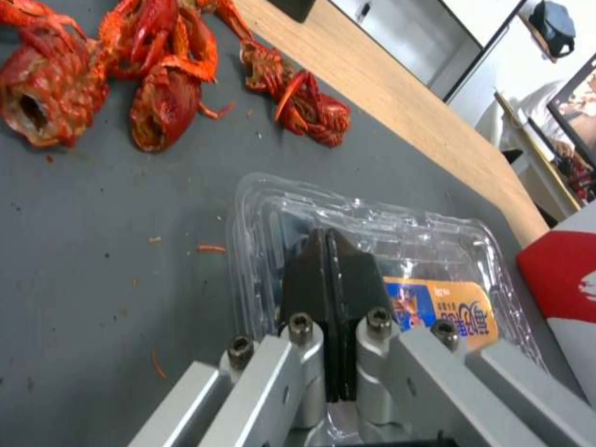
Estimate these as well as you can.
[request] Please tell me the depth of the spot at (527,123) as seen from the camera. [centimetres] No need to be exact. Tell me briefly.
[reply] Close to 129 cm.
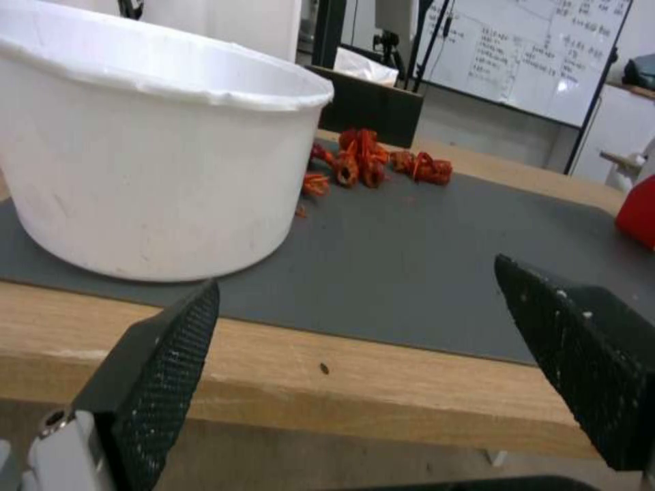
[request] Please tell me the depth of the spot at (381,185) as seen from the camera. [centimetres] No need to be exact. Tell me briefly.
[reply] Close to 43 cm.
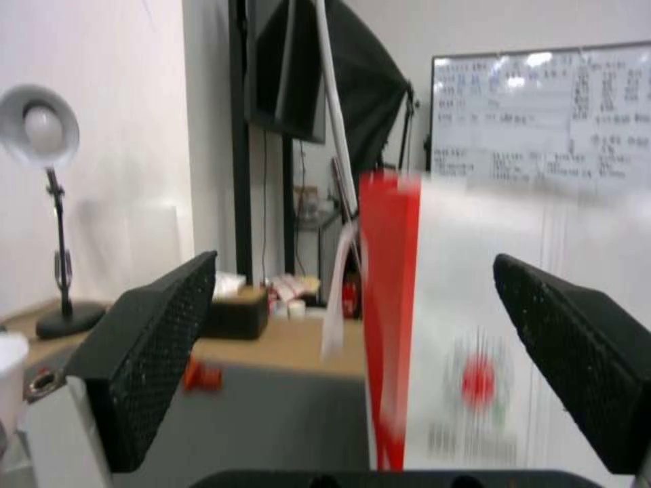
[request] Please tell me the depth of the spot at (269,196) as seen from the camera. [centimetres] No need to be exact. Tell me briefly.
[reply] Close to 134 cm.
